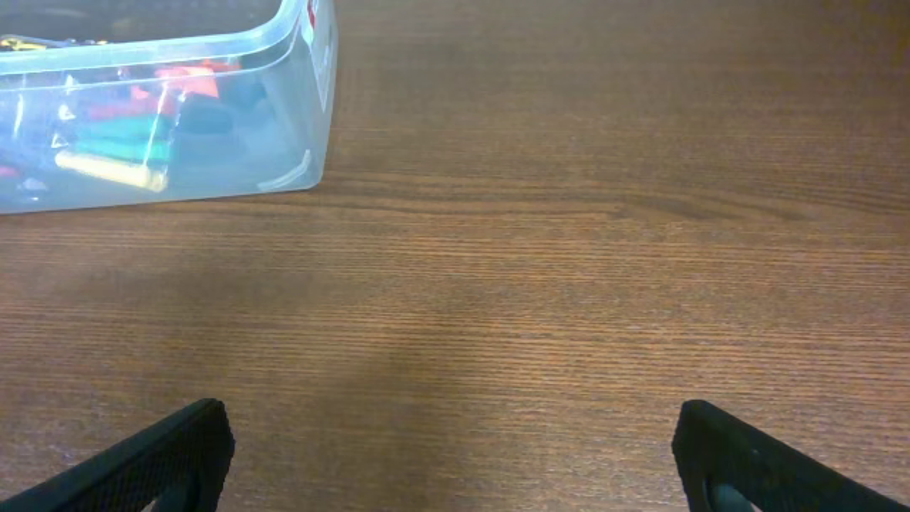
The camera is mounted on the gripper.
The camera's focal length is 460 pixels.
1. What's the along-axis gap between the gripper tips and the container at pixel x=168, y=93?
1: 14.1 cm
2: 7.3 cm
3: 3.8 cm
1
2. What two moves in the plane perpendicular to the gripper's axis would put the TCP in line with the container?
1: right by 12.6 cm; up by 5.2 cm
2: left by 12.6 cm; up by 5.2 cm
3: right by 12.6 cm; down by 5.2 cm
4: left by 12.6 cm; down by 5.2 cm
2
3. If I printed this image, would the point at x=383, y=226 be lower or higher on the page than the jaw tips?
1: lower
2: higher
2
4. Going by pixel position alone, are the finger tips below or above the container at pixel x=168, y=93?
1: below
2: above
1
